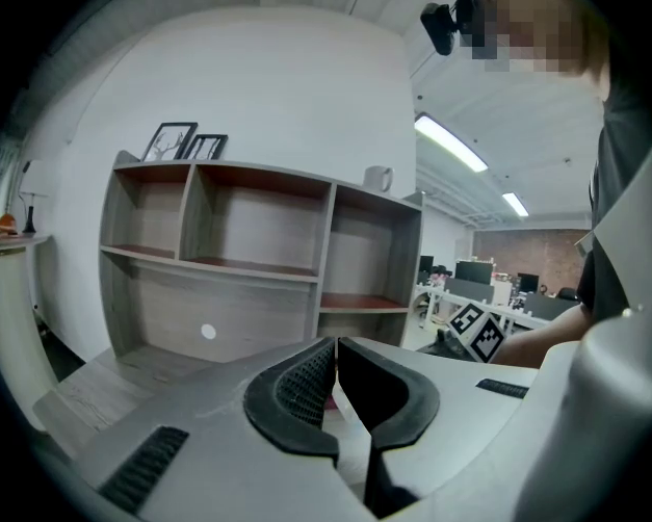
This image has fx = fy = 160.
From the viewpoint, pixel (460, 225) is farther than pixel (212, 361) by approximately 3306 millimetres.
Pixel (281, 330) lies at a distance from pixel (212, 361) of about 266 millimetres.
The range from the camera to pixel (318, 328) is 471 millimetres.
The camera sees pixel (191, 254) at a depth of 305 millimetres.
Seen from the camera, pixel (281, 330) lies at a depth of 446 millimetres.
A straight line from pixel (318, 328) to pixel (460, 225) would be 5276 millimetres long.
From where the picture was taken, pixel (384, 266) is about 500 millimetres away.
